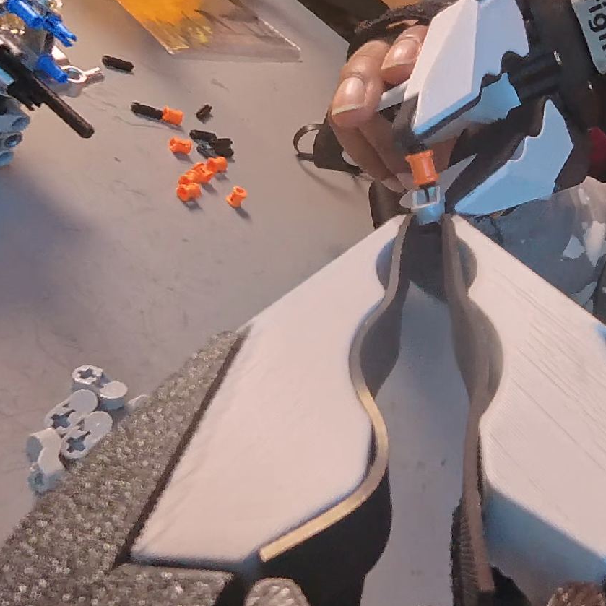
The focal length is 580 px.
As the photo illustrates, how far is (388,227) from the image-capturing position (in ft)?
0.413

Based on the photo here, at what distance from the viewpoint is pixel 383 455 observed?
7.6cm

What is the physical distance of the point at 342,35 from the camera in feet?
2.126

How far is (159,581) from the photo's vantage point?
6.8cm

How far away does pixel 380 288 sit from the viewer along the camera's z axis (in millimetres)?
106

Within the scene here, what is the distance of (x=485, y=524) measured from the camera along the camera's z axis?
75mm
